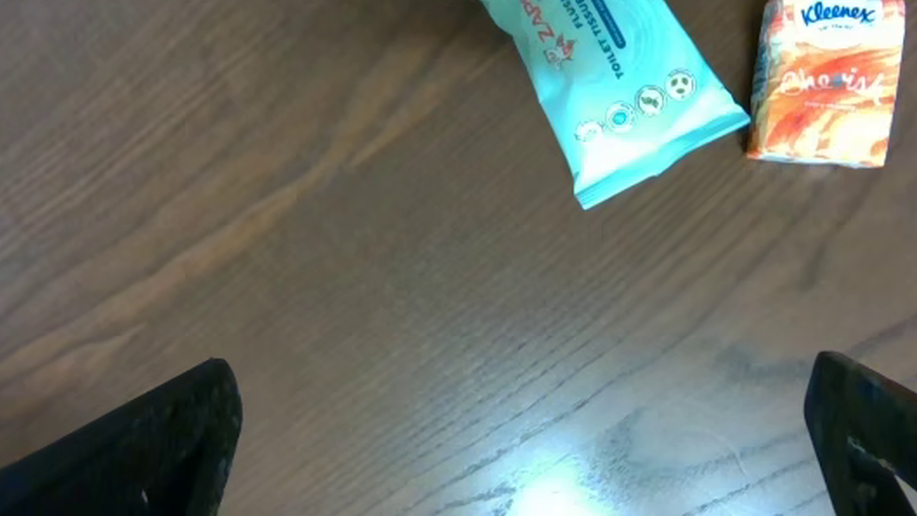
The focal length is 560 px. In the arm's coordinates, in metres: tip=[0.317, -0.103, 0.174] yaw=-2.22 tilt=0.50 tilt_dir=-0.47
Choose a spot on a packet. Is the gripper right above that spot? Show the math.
Packet: pixel (832, 33)
Going straight down, the gripper lands at: (550, 296)
Offset right in the image ≈ 0.121 m
Offset up in the image ≈ 0.117 m
Image right, in the arm's axes = (cos(yaw), sin(yaw)) = (cos(-2.22), sin(-2.22)) = (-0.605, -0.797)
Image up, in the arm's axes = (-sin(yaw), cos(yaw)) = (0.797, -0.605)
Move = offset right × image right + offset up × image up = 0.121 × (-0.605, -0.797) + 0.117 × (0.797, -0.605) = (0.020, -0.167) m
Goal = tip + move = (0.317, -0.103) + (0.020, -0.167) = (0.337, -0.270) m
Length of the move = √(0.020² + (-0.167)²) = 0.168 m
Lined up (within 0.02 m)? 0.168 ≥ 0.02, so no
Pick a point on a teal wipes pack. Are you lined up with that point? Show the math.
Teal wipes pack: pixel (640, 106)
Going straight down, the gripper lands at: (550, 296)
Offset right in the image ≈ 0.040 m
Offset up in the image ≈ 0.088 m
Image right, in the arm's axes = (cos(yaw), sin(yaw)) = (cos(-2.22), sin(-2.22)) = (-0.605, -0.797)
Image up, in the arm's axes = (-sin(yaw), cos(yaw)) = (0.797, -0.605)
Move = offset right × image right + offset up × image up = 0.040 × (-0.605, -0.797) + 0.088 × (0.797, -0.605) = (0.046, -0.085) m
Goal = tip + move = (0.317, -0.103) + (0.046, -0.085) = (0.363, -0.188) m
Length of the move = √(0.046² + (-0.085)²) = 0.097 m
Lined up (within 0.02 m)? 0.097 ≥ 0.02, so no
